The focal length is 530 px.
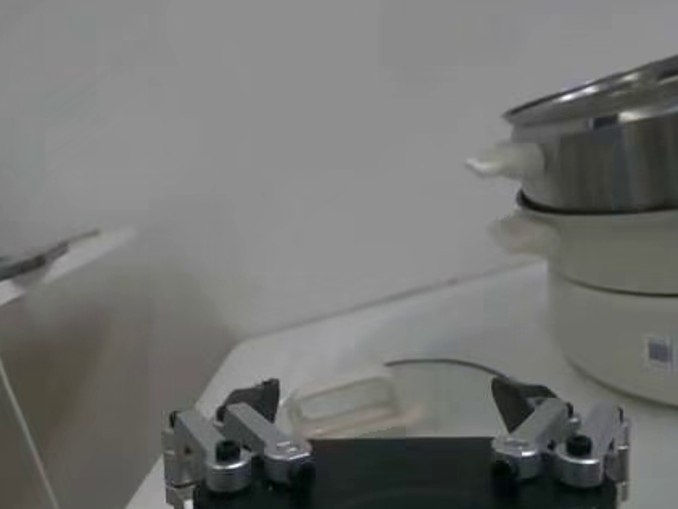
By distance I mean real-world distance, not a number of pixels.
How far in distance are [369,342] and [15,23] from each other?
0.65 meters

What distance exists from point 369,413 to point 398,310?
0.32 m

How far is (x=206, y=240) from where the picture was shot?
788mm

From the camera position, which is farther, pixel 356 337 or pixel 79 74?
pixel 79 74

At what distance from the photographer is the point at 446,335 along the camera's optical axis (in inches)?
23.33

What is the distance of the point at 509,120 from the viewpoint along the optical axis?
0.41 metres

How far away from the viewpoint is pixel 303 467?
15.3 centimetres

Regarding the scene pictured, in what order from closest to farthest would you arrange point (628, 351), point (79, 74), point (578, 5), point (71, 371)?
point (628, 351)
point (578, 5)
point (79, 74)
point (71, 371)

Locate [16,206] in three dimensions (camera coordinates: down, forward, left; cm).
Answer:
(-7.1, 80.8, 48.3)

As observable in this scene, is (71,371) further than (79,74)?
Yes

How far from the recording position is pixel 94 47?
740 millimetres

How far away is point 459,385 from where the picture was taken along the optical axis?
1.549 feet

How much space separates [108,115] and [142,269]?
0.23 meters

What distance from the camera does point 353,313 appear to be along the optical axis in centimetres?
76.3

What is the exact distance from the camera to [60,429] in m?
0.89

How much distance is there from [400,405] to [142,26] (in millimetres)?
614

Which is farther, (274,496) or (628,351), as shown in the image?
(628,351)

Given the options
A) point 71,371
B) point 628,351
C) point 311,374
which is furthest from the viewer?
point 71,371

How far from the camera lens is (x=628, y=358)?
35.3cm

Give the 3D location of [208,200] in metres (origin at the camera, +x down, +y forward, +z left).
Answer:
(-0.077, 0.772, 0.187)

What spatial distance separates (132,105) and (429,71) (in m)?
0.41

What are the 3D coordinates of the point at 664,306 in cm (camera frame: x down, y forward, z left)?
(3.3, 32.1, -20.2)

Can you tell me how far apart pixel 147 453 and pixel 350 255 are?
48.8cm
